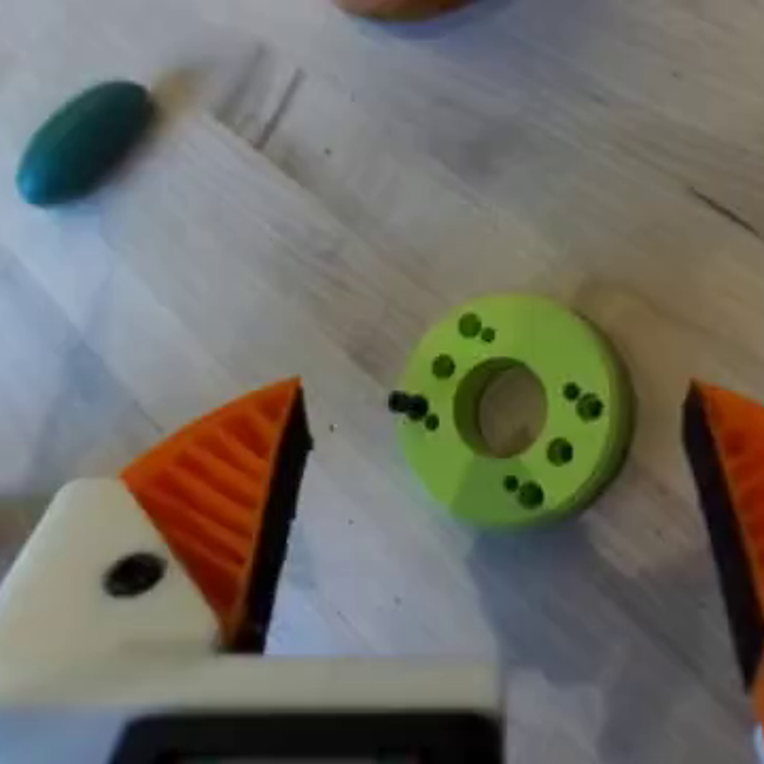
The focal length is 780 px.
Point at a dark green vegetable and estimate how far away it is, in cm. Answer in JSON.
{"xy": [83, 141], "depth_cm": 40.6}
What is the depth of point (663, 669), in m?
0.270
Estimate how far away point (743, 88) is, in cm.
29.0
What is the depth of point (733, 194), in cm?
28.6
